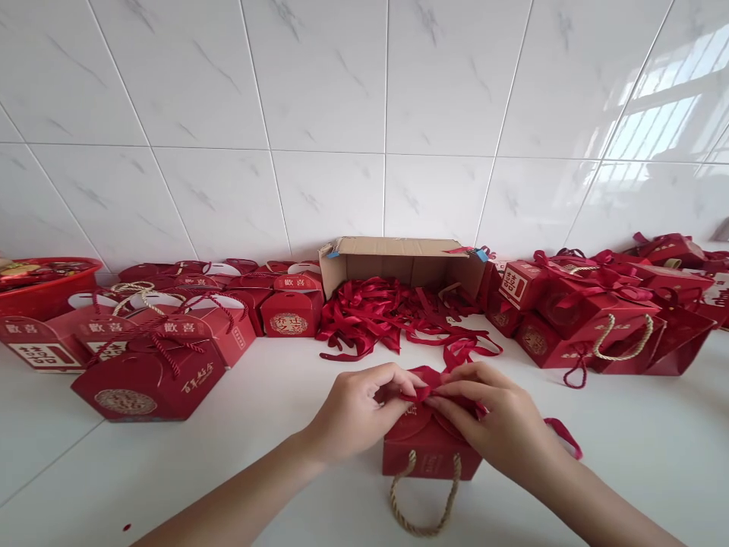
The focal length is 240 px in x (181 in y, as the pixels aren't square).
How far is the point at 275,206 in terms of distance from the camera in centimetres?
63.4

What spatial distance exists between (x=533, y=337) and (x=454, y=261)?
317 millimetres

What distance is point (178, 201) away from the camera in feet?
2.161

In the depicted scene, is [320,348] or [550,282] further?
[320,348]

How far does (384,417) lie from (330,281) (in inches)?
16.99

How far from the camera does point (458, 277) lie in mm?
627

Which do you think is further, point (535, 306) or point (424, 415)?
point (535, 306)

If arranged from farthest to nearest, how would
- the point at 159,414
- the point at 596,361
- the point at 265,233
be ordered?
the point at 265,233
the point at 596,361
the point at 159,414

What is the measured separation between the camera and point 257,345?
478mm

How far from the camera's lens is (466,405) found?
205 mm

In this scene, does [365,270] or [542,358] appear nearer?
[542,358]

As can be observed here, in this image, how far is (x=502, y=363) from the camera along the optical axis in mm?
394

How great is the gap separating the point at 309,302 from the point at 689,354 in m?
0.658

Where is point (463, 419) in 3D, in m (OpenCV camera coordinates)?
(0.086, 0.168, 0.198)

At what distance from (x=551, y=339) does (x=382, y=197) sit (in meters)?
0.529

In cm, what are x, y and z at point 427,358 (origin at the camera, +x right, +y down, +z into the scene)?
(11.3, 20.0, 41.6)

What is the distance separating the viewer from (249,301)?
0.470 meters

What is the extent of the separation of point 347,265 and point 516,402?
572mm

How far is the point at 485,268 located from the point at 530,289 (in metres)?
0.142

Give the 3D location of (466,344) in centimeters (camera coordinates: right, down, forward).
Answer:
(19.2, 17.8, 43.3)

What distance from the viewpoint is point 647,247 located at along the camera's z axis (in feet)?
1.958

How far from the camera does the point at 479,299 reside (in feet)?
1.861

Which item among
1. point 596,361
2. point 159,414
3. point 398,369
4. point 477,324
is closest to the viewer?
point 398,369
